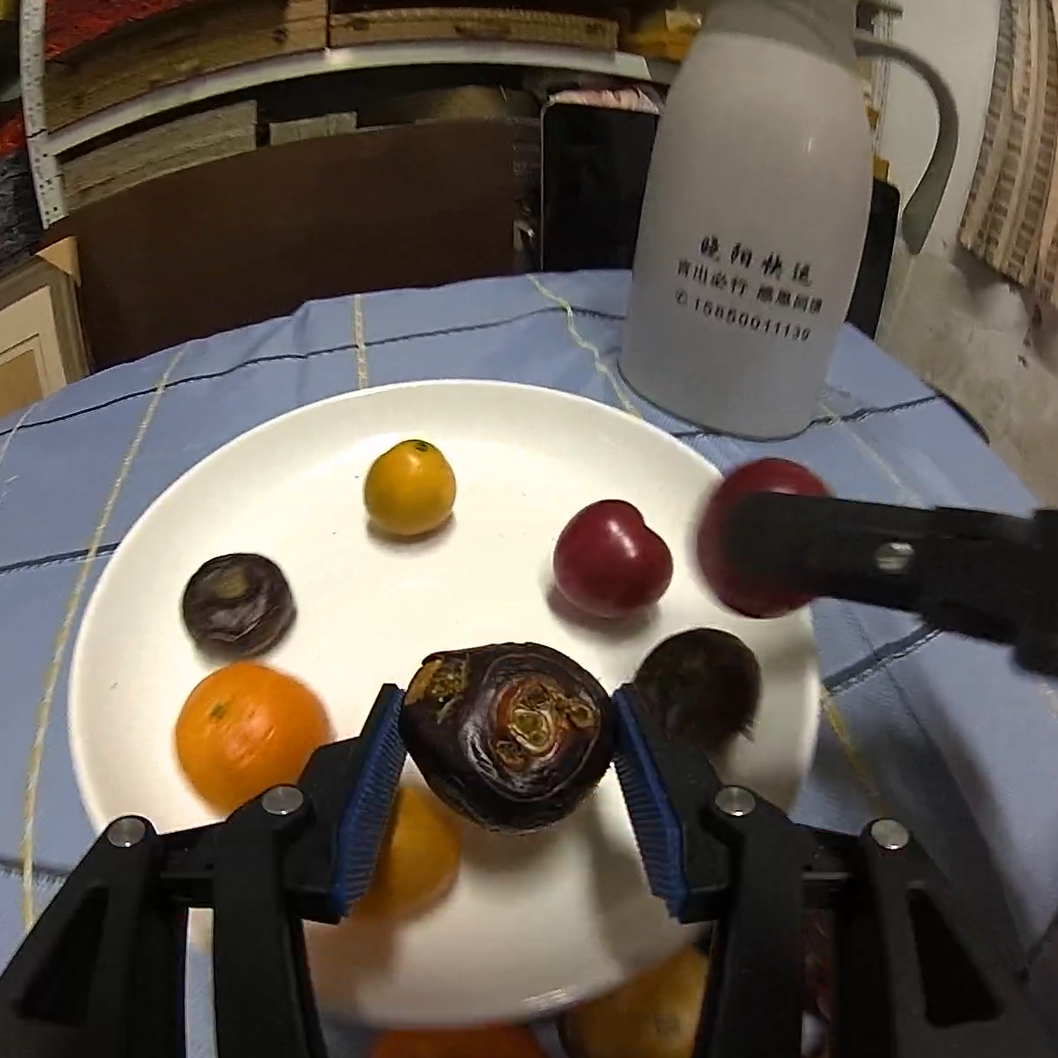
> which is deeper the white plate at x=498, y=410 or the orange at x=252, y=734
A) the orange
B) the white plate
B
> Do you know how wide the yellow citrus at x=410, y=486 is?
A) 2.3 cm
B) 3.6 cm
B
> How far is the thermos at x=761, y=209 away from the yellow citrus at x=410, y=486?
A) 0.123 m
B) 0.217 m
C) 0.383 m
B
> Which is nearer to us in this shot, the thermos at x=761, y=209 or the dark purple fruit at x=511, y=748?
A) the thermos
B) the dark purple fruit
B
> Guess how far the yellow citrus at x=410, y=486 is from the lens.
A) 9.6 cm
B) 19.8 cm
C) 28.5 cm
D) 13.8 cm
B
